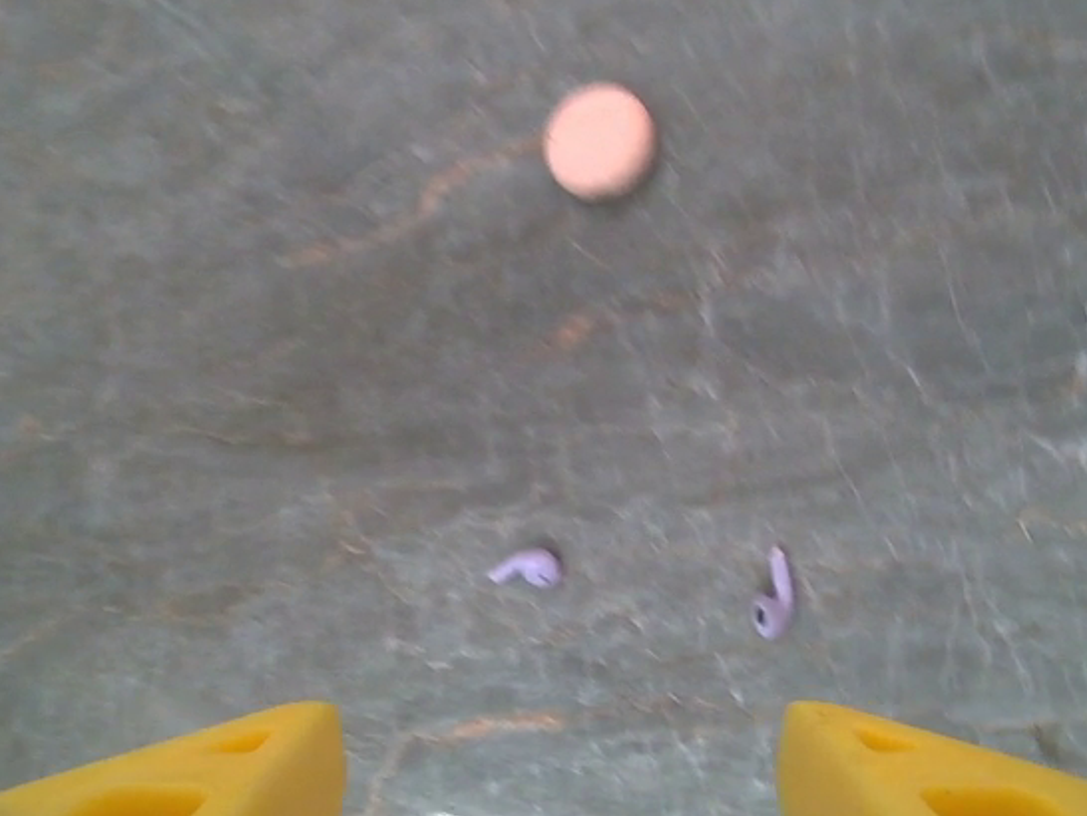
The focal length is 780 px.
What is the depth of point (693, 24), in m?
0.355
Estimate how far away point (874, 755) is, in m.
0.074
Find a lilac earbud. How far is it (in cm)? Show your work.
Location: (773, 610)
Edges: (773, 548), (773, 637)
Size in the image = 637 - 548 = 89 px
True size: about 3.4 cm
Depth = focal length * true size / size in the image = 780 * 3.4 / 89 = 29.8 cm
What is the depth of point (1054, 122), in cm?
28.7
